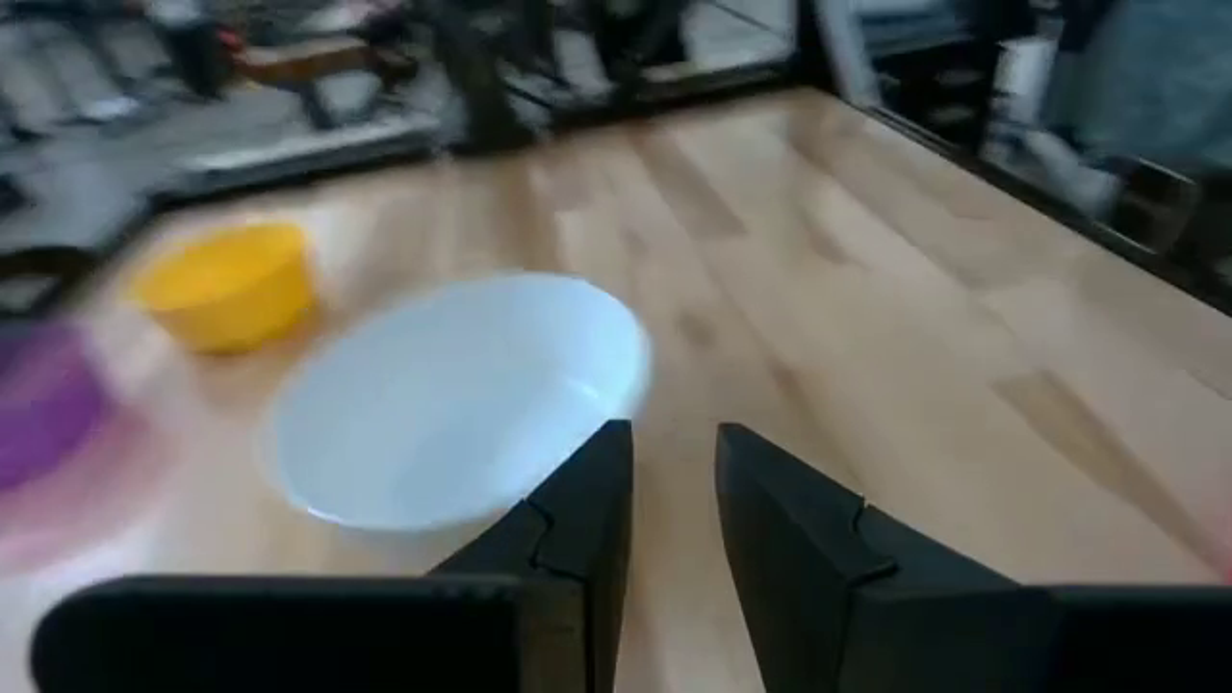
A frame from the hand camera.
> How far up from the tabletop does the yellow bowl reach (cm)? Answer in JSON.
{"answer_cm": 4.9}
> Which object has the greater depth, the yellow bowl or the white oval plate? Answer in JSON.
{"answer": "yellow bowl"}
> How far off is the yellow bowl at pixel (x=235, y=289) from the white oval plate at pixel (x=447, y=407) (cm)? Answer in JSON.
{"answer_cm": 18.9}
